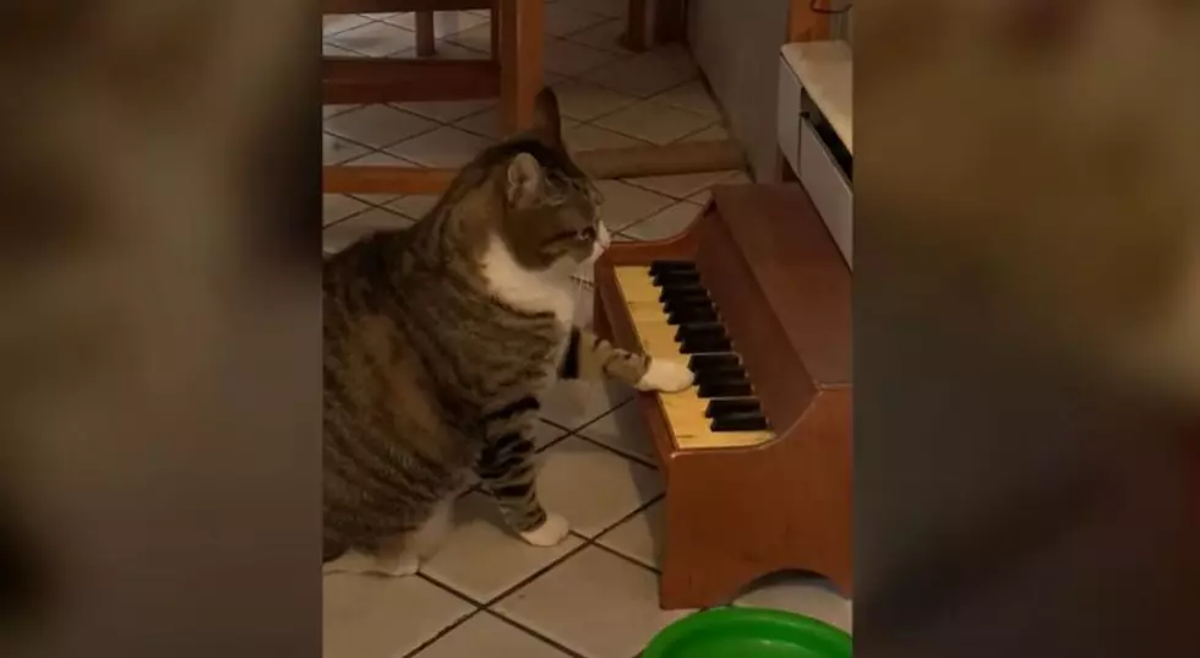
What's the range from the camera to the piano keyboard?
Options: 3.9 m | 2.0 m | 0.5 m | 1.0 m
2.0 m
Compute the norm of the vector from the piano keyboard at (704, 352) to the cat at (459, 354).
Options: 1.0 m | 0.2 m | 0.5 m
0.2 m
